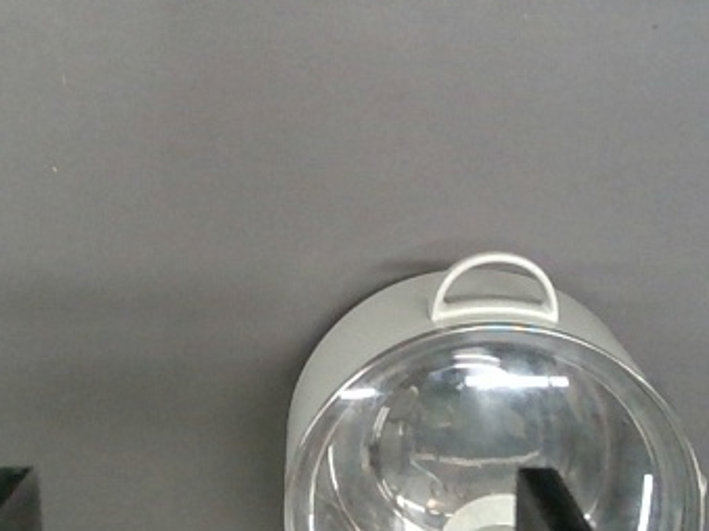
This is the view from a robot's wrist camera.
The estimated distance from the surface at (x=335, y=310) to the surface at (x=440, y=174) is 12.2 cm.
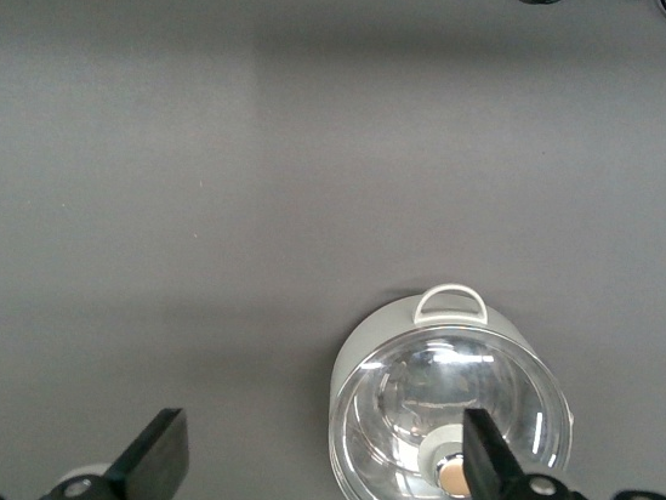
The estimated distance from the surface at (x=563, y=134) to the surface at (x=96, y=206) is 56.0 cm.
